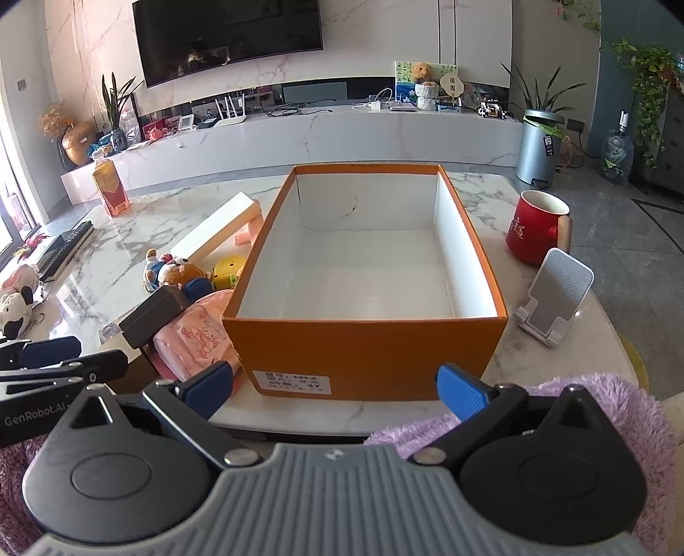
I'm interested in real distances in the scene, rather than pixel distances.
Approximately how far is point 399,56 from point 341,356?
1.86 m

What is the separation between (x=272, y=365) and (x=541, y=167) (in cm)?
178.7

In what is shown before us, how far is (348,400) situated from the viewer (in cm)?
28.5

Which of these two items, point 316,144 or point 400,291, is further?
point 316,144

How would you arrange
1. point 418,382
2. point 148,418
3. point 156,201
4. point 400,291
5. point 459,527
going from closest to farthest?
point 459,527 → point 148,418 → point 418,382 → point 400,291 → point 156,201

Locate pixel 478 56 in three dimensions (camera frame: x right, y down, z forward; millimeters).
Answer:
(778, -1332, 1335)

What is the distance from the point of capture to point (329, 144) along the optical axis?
1.67m

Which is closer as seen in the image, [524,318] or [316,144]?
[524,318]

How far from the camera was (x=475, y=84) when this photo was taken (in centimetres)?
146.8

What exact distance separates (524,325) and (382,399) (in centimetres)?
19.9

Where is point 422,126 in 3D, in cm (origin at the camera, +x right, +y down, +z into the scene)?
(42.9, -87.4, 150.6)

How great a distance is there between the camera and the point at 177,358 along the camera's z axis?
10.70 inches

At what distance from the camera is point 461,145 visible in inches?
60.09

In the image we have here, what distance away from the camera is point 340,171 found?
16.57 inches

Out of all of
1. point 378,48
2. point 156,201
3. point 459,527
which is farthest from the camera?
point 378,48

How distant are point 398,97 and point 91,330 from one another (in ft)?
6.37

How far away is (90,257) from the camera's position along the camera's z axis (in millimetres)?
515

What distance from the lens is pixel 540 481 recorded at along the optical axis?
0.04m

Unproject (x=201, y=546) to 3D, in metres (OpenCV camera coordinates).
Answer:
(-0.021, 0.038, 0.033)

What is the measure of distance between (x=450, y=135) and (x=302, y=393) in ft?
5.43

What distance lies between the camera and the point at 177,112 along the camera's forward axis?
1.70m

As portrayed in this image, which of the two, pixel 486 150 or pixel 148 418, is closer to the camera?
pixel 148 418

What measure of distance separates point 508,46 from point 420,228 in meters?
1.72
